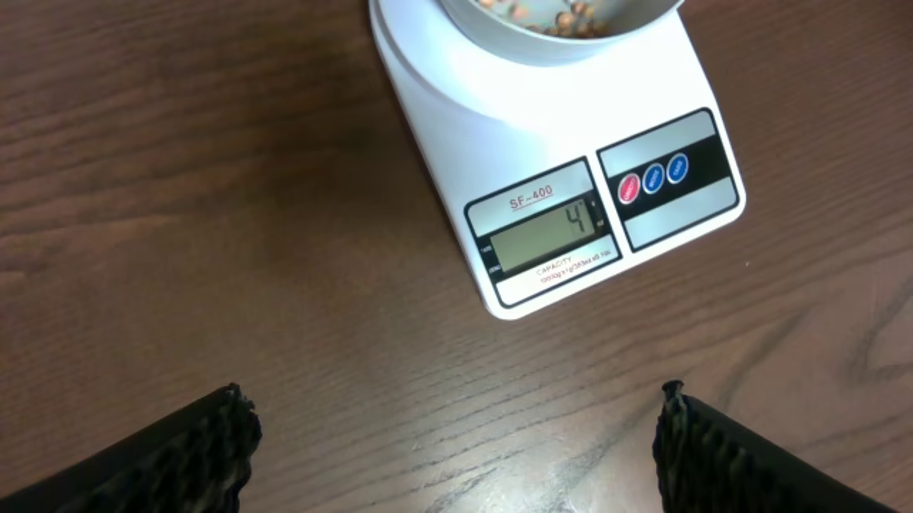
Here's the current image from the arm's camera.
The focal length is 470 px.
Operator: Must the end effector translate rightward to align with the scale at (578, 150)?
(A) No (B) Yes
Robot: B
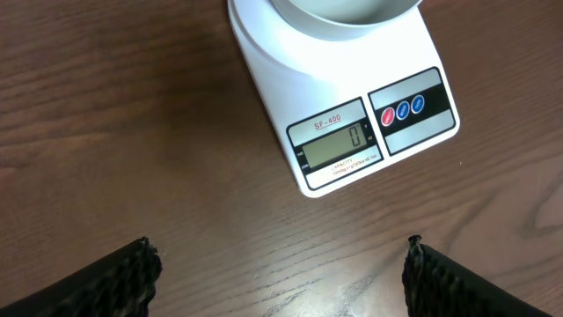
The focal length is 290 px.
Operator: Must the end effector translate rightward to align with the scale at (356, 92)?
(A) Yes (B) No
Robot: A
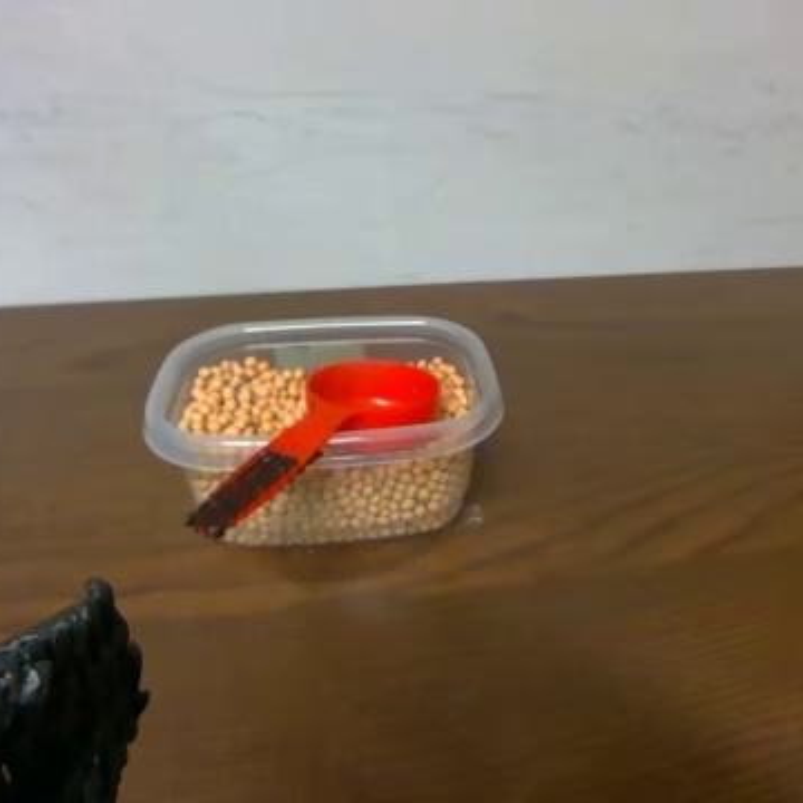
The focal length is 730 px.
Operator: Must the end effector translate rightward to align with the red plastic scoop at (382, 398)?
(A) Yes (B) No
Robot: B
